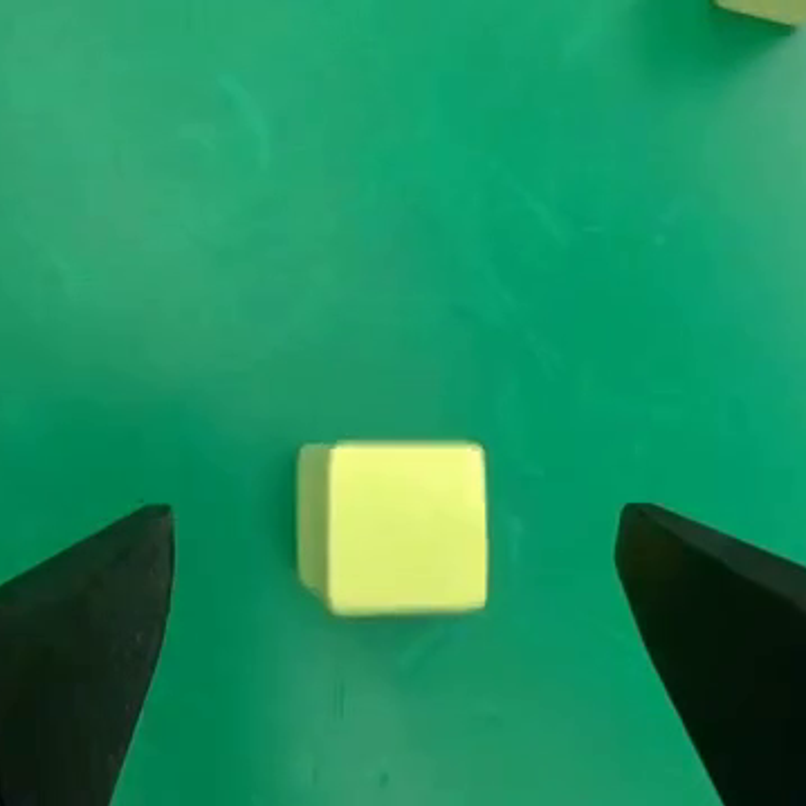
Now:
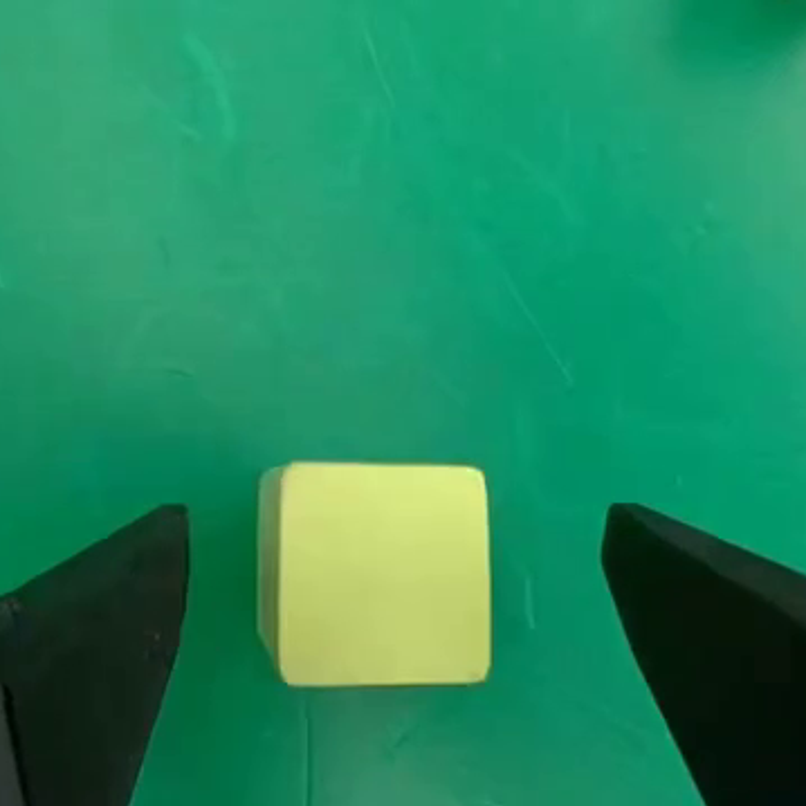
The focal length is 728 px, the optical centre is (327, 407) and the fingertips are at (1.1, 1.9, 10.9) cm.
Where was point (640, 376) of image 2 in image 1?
[616, 365]
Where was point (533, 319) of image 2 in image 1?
[523, 318]
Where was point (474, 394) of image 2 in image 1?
[473, 381]
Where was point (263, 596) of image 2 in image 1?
[296, 548]
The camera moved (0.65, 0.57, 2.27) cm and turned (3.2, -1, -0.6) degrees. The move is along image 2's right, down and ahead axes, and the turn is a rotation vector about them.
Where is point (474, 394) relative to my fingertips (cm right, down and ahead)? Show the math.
In image 1: (473, 381)
Lens distortion: small
With the camera's turn undone = (473, 381) rotated by (-3.2, 1, 0.6) degrees = (486, 423)
Disparity in y = 423 - 394 = 29 px
Pixels from centre = 423 - 407 = 16 px
Depth = (focal length × move down - pixels from centre × move ahead) / disparity = (728 × 0.57 - 16 × 2.27) / 29 = (414.96 - 36.32) / 29 = 378.64 / 29 = 13.1 cm
Right of the camera = (x - centre x) × depth / focal length = (474 - 327) × 13.1 / 728 = 2.6 cm
Down from the camera = (y - centre y) × depth / focal length = (394 - 407) × 13.1 / 728 = -0.2 cm
Offset = (right, down, depth) - fingertips = (2.6, -0.2, 13.1) - (1.1, 1.9, 10.9) = (1.5, -2.1, 2.2) cm
Between the fingers? no
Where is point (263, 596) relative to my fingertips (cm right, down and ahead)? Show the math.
In image 1: (296, 548)
Lens distortion: small
With the camera's turn undone = (296, 548) rotated by (-3.2, 1, 0.6) degrees = (307, 590)
Disparity in x = 307 - 263 = 44 px
Pixels from centre = 307 - 327 = -20 px
Depth = (focal length × move right - pixels from centre × move ahead) / disparity = (728 × 0.65 - (-20) × 2.27) / 44 = (473.2 - (-45.4)) / 44 = 518.6 / 44 = 11.8 cm
Right of the camera = (x - centre x) × depth / focal length = (263 - 327) × 11.8 / 728 = -1.0 cm
Down from the camera = (y - centre y) × depth / focal length = (596 - 407) × 11.8 / 728 = 3.1 cm
Offset = (right, down, depth) - fingertips = (-1.0, 3.1, 11.8) - (1.1, 1.9, 10.9) = (-2.1, 1.2, 0.9) cm
Between the fingers? maybe
